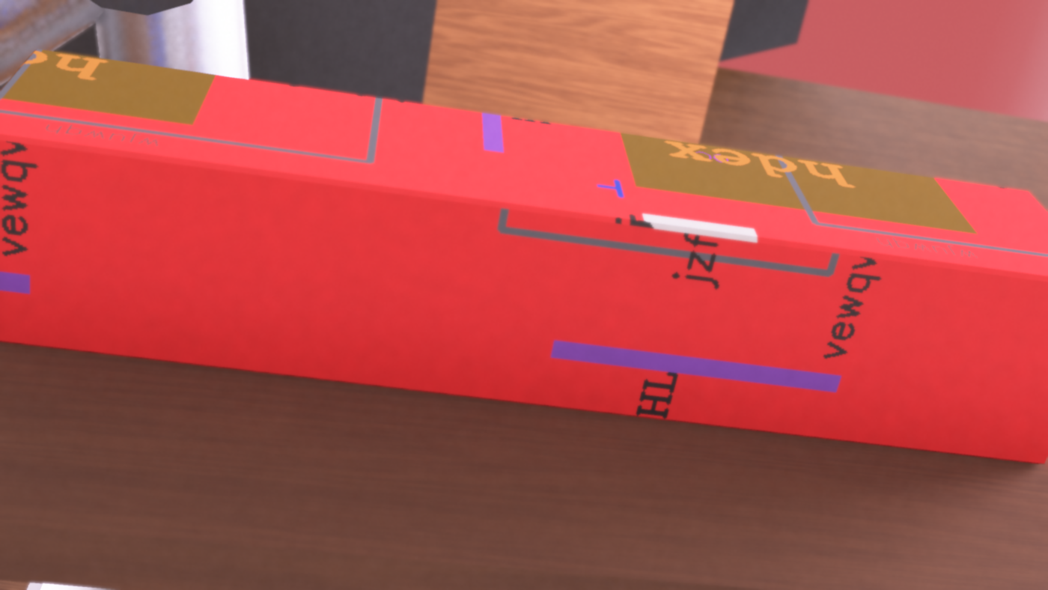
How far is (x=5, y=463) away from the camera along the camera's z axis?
214 millimetres

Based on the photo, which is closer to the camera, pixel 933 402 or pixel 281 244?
pixel 281 244

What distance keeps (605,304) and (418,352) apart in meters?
0.036

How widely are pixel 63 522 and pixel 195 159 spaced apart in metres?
0.064

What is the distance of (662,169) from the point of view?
261 millimetres

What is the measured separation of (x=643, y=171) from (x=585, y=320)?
33 mm

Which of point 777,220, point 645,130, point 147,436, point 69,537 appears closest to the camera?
point 69,537

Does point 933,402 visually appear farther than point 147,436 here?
Yes

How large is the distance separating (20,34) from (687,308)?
0.382 m

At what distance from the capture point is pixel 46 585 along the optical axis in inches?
12.47

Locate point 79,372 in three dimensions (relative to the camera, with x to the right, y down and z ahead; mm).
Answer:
(-79, 14, 239)

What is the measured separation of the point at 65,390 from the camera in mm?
234

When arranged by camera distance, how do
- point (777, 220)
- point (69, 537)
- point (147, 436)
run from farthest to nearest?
point (777, 220), point (147, 436), point (69, 537)

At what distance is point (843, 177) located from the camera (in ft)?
0.898

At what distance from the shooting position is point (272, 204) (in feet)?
0.761

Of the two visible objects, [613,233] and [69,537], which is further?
[613,233]

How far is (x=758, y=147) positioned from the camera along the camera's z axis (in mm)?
4346

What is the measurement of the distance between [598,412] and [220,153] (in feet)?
0.279

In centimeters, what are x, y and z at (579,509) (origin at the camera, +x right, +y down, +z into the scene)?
(0.9, 3.7, 22.9)

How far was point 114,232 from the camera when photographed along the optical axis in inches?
9.18

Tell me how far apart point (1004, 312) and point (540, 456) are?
0.297 ft

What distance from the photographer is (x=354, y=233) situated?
0.235 meters

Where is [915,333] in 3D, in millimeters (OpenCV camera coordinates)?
(73, 7, 251)
